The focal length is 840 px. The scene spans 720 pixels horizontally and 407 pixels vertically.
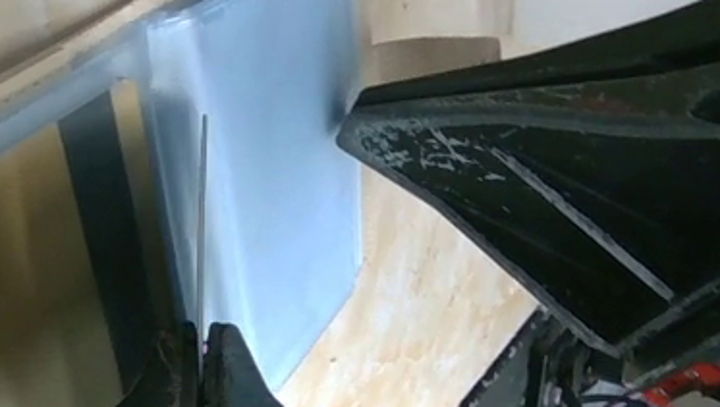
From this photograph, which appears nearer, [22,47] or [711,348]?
[22,47]

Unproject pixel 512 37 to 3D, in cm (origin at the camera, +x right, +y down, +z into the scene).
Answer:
(5.5, -6.3, 33.4)

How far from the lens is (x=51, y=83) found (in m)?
0.13

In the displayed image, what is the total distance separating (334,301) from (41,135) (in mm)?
117

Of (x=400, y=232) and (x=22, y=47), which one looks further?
(x=400, y=232)

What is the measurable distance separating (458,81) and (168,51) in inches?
2.67

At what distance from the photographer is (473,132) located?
0.612ft

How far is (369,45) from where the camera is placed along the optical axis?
9.02 inches

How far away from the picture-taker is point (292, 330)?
0.689 ft

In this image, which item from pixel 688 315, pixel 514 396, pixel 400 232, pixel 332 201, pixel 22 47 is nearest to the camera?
pixel 22 47

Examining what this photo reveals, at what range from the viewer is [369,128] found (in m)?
0.20

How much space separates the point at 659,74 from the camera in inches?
6.90

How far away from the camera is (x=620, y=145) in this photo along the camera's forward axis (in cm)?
17.8

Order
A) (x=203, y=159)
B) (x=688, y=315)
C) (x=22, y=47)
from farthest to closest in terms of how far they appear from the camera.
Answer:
(x=688, y=315), (x=203, y=159), (x=22, y=47)

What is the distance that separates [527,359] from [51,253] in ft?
1.23

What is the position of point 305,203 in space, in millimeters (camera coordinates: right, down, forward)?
(-14, 0, 204)

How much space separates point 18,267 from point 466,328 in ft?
0.87

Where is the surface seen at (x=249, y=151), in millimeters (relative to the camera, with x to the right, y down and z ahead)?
(-24, -11, 177)

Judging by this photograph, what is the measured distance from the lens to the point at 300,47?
188 mm

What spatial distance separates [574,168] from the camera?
0.609ft

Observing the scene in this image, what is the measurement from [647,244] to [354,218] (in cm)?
7.5

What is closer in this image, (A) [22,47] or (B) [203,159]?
(A) [22,47]

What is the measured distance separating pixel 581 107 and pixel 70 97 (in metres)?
0.10
